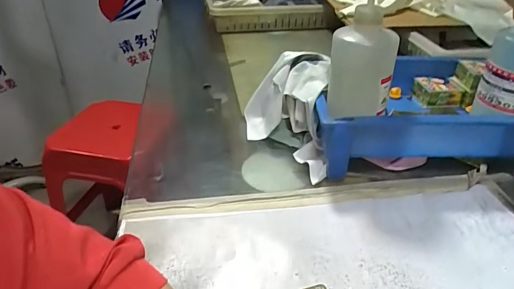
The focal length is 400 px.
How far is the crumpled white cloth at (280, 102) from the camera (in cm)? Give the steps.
Edge pixels: (315, 52), (311, 184)
Real size ~ 17.6 cm
Apparent size = sqrt((315 - 311)**2 + (184 - 52)**2) = 132 px
Distance = focal length * real size / apparent size = 400 * 17.6 / 132 = 53.3 cm
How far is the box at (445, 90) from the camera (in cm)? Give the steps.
Edge pixels: (412, 92), (471, 92)
Real size ~ 8.9 cm
Apparent size = 471 - 412 = 59 px
Distance = focal length * real size / apparent size = 400 * 8.9 / 59 = 60.3 cm
